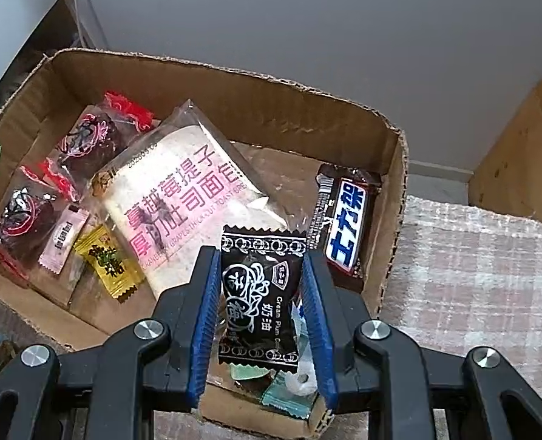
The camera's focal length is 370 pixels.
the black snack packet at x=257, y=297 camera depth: 118 millimetres.
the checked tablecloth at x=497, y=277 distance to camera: 212 millimetres.
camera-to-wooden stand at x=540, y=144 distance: 558 millimetres.
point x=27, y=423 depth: 50 millimetres.
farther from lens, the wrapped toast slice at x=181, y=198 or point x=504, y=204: Point x=504, y=204.
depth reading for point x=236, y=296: 118 millimetres.
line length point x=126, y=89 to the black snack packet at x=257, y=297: 200 millimetres.
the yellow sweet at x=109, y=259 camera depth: 225 millimetres.
